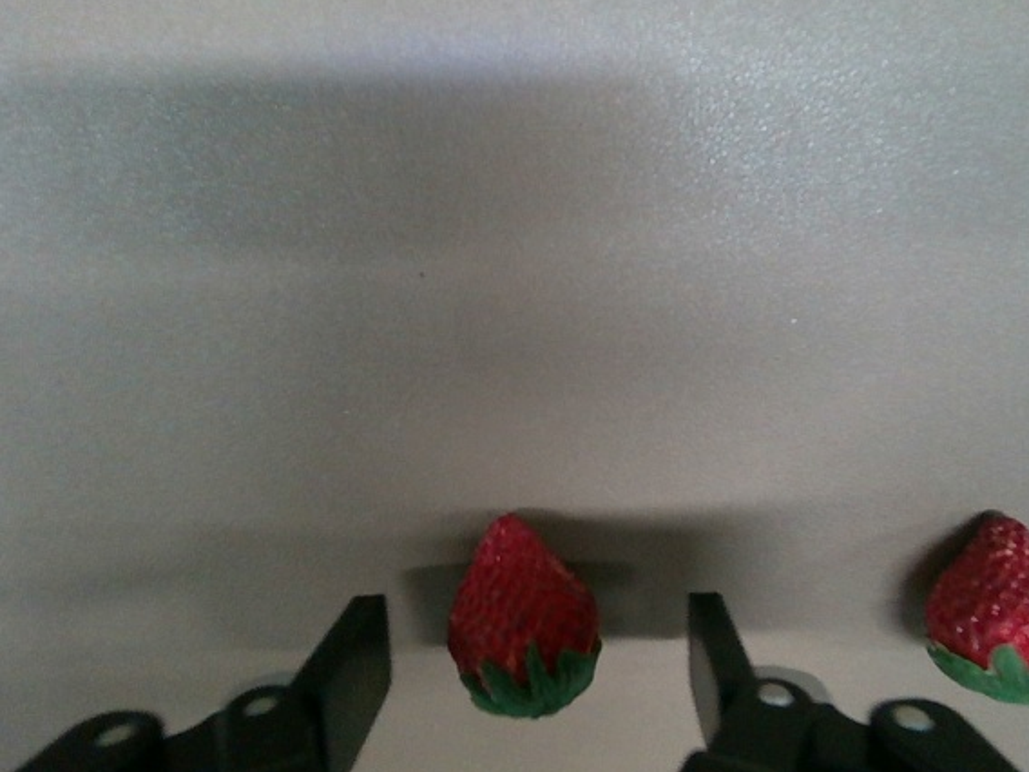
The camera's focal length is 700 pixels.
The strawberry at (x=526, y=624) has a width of 1.3 inches.
